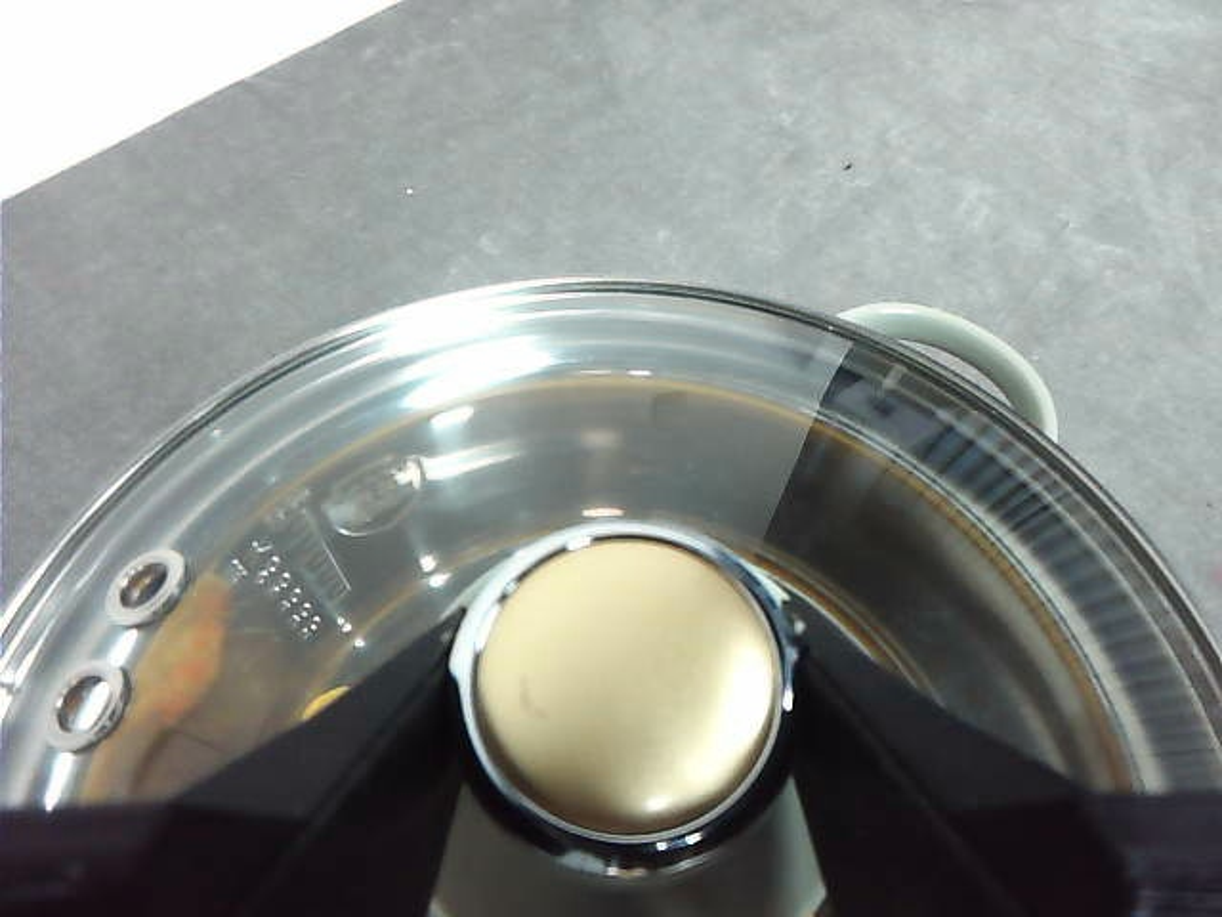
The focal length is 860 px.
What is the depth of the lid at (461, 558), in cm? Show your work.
Physical size ≈ 23.5 cm
Edges: (48, 558), (1156, 558)
Size in the image = 1156 - 48 = 1108 px
Distance = focal length · physical size / size in the image = 860 · 23.5 / 1108 = 18.2 cm
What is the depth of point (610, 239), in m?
0.425
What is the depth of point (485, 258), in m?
0.415
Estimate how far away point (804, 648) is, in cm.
11.6
